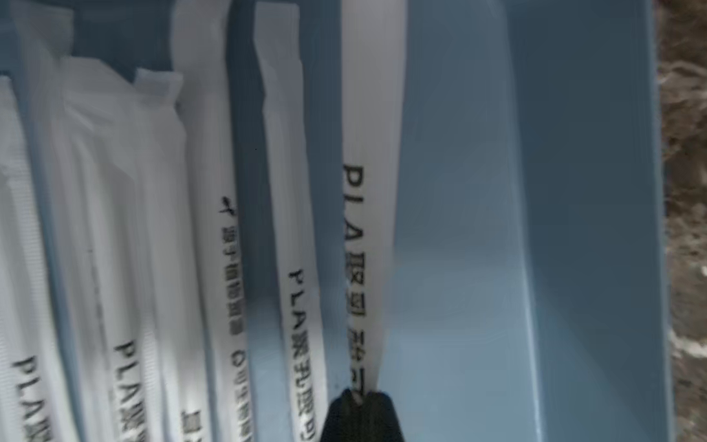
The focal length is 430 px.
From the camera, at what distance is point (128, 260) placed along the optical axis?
0.113m

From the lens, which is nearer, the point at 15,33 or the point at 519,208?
the point at 15,33

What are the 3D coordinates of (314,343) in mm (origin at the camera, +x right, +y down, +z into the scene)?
(-11, 31, 127)

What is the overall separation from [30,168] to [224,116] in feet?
0.160

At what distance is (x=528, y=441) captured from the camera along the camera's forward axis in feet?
0.480

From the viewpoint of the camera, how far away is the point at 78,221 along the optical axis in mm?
108

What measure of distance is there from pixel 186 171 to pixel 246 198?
16mm

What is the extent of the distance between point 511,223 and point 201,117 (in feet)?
0.300

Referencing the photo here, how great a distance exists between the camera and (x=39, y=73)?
100 millimetres

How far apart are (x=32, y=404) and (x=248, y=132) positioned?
8.5 cm

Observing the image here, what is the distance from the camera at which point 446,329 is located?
0.133 metres

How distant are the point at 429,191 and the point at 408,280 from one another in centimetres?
2.5

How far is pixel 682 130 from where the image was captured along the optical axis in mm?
135

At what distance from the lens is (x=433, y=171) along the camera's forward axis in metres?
0.122

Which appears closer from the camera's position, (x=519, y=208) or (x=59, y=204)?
(x=59, y=204)

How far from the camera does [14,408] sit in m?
0.115

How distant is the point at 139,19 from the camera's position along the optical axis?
0.103m

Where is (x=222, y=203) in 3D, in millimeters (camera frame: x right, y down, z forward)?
(-34, -5, 113)

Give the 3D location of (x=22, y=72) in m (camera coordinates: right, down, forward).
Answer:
(-0.080, -0.034, 0.101)

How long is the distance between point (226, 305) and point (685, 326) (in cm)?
14.7
